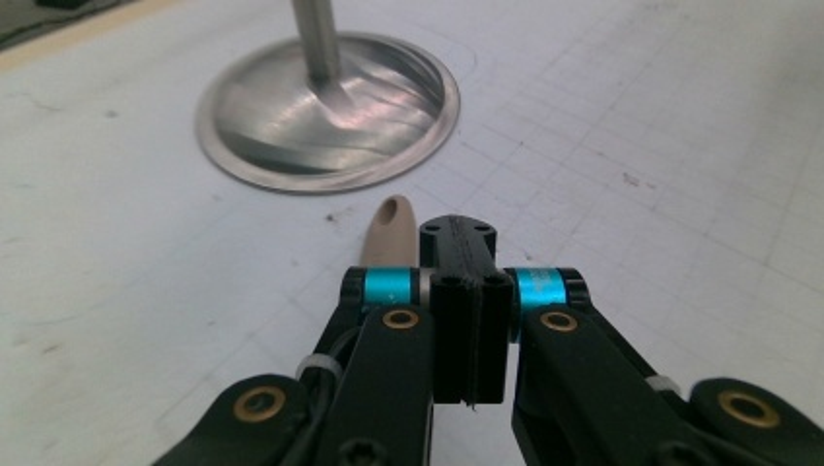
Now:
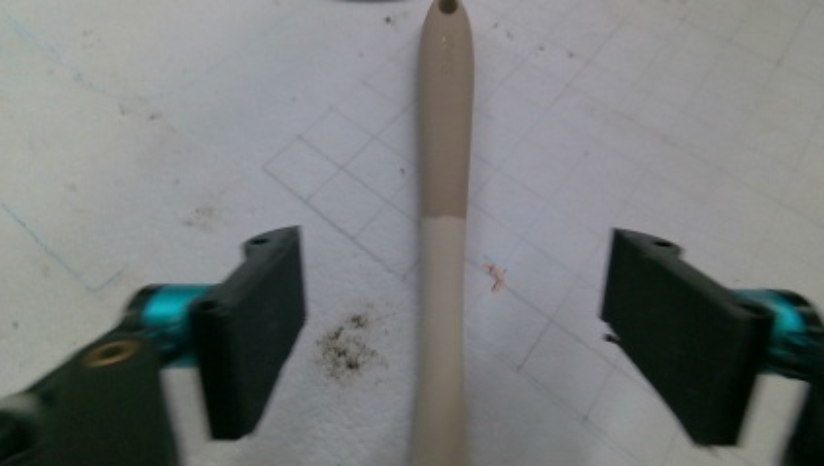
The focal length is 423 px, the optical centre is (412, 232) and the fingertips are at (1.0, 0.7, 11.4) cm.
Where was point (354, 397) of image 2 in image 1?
out of view
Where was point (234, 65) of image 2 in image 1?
[156, 277]
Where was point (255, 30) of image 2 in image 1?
[188, 231]
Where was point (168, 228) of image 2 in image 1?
out of view
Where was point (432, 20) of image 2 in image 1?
[375, 224]
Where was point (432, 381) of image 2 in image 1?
out of view
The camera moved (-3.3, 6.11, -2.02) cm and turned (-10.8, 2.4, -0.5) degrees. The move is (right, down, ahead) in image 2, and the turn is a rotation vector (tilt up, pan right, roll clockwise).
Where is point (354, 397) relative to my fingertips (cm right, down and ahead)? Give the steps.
Same point in image 1: out of view, so can't triangulate
Estimated depth ≈ 12.9 cm
Right of the camera = (x − centre x) × depth ÷ focal length = (354 − 412) × 12.9 ÷ 423 = -1.8 cm
Down from the camera = (y − centre y) × depth ÷ focal length = (397 − 232) × 12.9 ÷ 423 = 5.0 cm
From the fingertips = (right, down, depth) − fingertips = (-1.8, 5.0, 12.9) − (1.0, 0.7, 11.4) = (-2.8, 4.3, 1.5) cm
Between the fingers? no
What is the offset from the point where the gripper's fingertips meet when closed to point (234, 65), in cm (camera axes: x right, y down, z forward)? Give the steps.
Same point in image 1: (156, 277)
Lens distortion: small
With the camera's turn undone = (156, 277) rotated by (10.8, -2.4, 0.5) degrees = (132, 195)
Disparity in y = 195 − 65 = 130 px
Pixels from centre = 195 − 232 = -37 px
Depth = (focal length × move down − pixels from centre × move ahead) ÷ disparity = (423 × 6.11 − (-37) × (-2.02)) ÷ 130 = (2584.53 − 74.74) ÷ 130 = 2509.79 ÷ 130 = 19.3 cm
Right of the camera = (x − centre x) × depth ÷ focal length = (234 − 412) × 19.3 ÷ 423 = -8.1 cm
Down from the camera = (y − centre y) × depth ÷ focal length = (65 − 232) × 19.3 ÷ 423 = -7.6 cm
From the fingertips = (right, down, depth) − fingertips = (-8.1, -7.6, 19.3) − (1.0, 0.7, 11.4) = (-9.1, -8.3, 7.9) cm
Between the fingers? no
